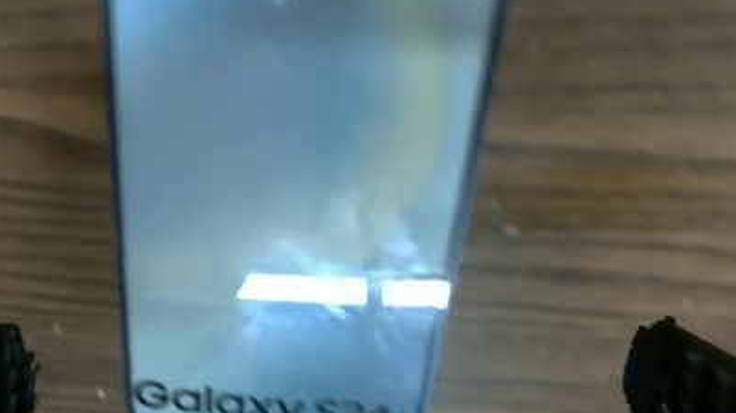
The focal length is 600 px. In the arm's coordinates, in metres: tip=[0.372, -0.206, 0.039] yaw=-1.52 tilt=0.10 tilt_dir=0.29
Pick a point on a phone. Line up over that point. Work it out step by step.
Phone: at (300, 131)
Where the gripper would land: (317, 247)
Error right in the picture: about -0.004 m
Error up in the picture: about 0.026 m
Picture right, in the arm's axes = (cos(yaw), sin(yaw)) = (cos(-1.52), sin(-1.52)) = (0.051, -0.999)
Picture up, in the arm's axes = (-sin(yaw), cos(yaw)) = (0.999, 0.051)
Move = error right * picture right + error up * picture up = -0.004 * (0.051, -0.999) + 0.026 * (0.999, 0.051) = (0.026, 0.005) m
Goal = tip + move = (0.372, -0.206) + (0.026, 0.005) = (0.398, -0.201) m
Distance to move = sqrt(0.026^2 + 0.005^2) = 0.026 m
Already lined up (within 0.02 m)? 0.026 >= 0.02, so no
